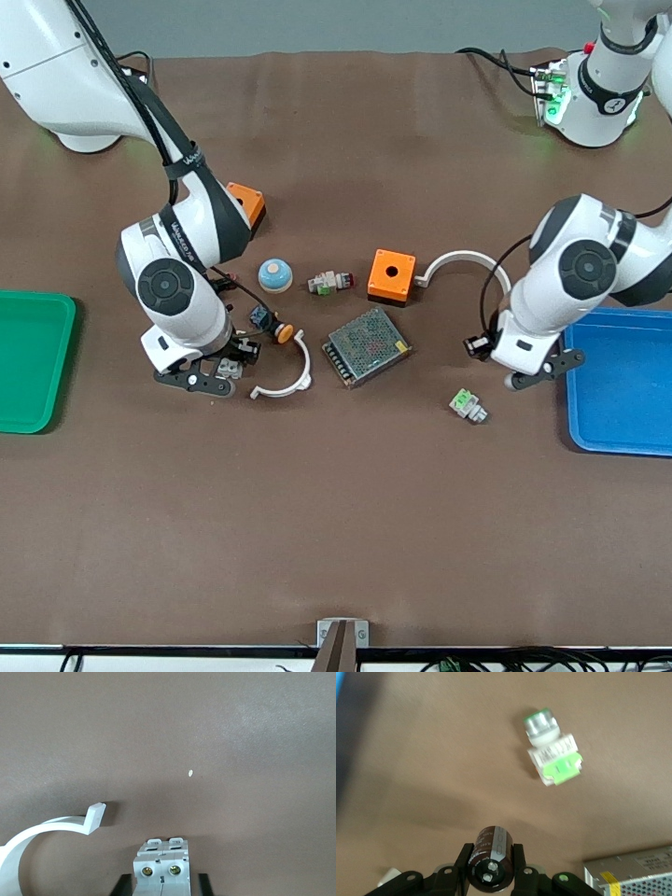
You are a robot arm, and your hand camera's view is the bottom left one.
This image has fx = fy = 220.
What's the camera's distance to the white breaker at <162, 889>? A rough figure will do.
132 mm
